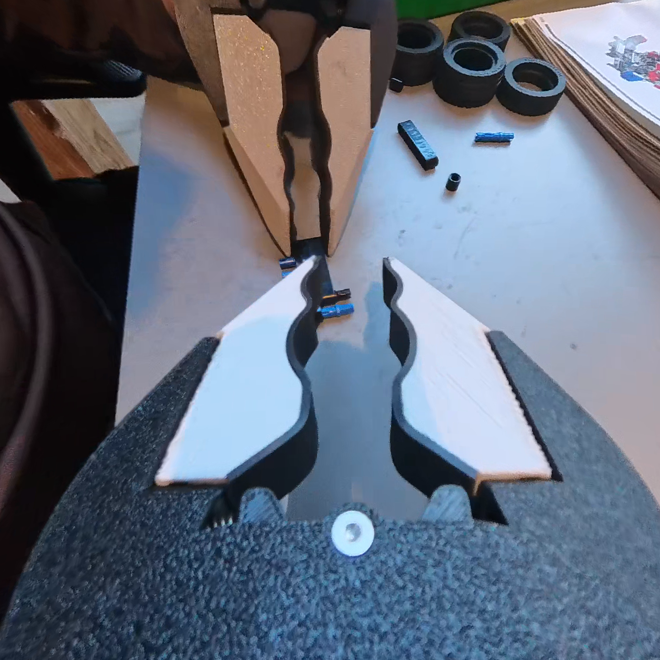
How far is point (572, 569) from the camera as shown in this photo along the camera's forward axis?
1.93 inches

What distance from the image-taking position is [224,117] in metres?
0.151

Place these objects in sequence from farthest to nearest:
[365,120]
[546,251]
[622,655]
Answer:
[546,251], [365,120], [622,655]

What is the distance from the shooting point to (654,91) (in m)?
0.205

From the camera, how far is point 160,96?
9.54 inches

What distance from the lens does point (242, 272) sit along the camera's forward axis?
0.631 ft

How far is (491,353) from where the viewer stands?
8.8 cm

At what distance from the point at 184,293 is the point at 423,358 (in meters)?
0.141

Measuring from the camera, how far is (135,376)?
17.4cm

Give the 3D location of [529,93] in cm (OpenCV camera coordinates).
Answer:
(13.0, -15.4, 21.5)

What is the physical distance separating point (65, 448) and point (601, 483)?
28.4cm

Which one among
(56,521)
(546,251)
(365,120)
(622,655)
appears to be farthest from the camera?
(546,251)

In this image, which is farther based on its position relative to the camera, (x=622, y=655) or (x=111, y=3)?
(x=111, y=3)

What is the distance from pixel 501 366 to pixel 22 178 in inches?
20.71

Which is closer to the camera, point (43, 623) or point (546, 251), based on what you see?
point (43, 623)

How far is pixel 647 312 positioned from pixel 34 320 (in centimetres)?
35.4

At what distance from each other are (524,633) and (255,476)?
0.144 feet

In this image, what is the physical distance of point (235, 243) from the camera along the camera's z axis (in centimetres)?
19.9

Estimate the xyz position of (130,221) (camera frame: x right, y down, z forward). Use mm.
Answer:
(-172, -97, 325)

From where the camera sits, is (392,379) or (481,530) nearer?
(481,530)

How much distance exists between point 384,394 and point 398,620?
0.400ft

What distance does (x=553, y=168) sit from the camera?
0.211 m

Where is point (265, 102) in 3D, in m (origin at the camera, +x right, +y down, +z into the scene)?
(-0.027, -0.098, 0.152)
